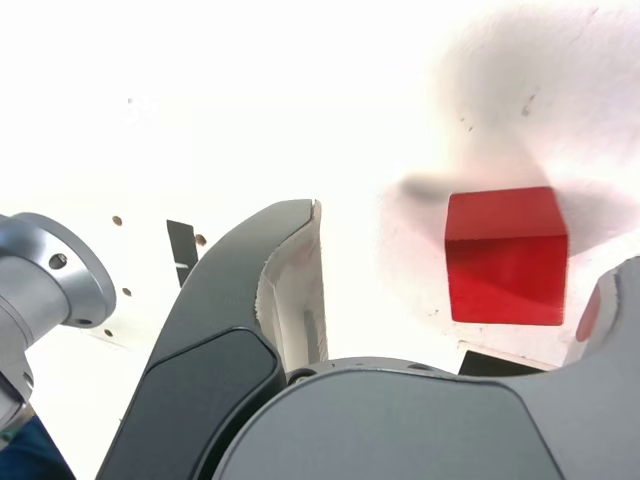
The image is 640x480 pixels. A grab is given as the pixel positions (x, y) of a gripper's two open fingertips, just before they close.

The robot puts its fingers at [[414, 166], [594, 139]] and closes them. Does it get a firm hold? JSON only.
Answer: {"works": false, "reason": "misses"}

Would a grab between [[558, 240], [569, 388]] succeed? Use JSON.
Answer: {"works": false, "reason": "finger_hits_object"}

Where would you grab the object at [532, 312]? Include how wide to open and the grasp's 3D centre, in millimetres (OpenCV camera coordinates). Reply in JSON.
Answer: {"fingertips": [[425, 246], [586, 239]], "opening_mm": 63, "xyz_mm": [78, 1, 166]}

